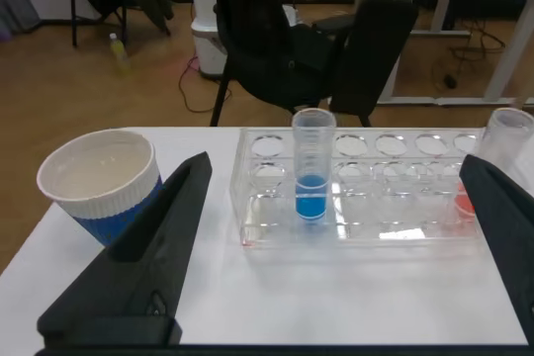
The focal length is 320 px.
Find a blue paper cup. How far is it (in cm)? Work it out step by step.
Pixel: (99, 183)
Opposite edges: (66, 212), (143, 136)
Apparent size = sqrt((143 - 66)^2 + (212 - 136)^2) = 108 px
Real size: about 7.4 cm
Depth = focal length * real size / apparent size = 320 * 7.4 / 108 = 21.9 cm
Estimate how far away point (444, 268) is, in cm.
27.6
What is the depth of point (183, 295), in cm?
25.3
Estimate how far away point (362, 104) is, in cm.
97.5
